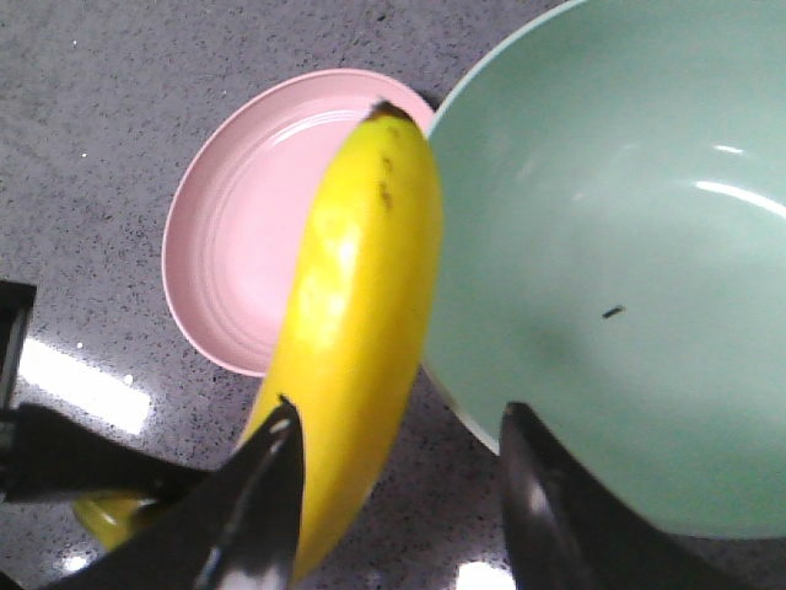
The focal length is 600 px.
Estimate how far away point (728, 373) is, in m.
0.249
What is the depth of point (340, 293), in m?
0.143
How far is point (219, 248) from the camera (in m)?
0.397
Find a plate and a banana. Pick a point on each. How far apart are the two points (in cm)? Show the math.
Plate: at (243, 196), depth ≈ 40.5 cm
Banana: at (359, 306), depth ≈ 14.2 cm
Offset across the image ≈ 11.4 cm
Depth offset = 40.5 - 14.2 = 26.3 cm
Distance = √(offset across the image² + depth offset²) = √(11.4² + 26.3²) = 28.7 cm
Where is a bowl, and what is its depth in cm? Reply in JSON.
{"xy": [609, 146], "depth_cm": 28.5}
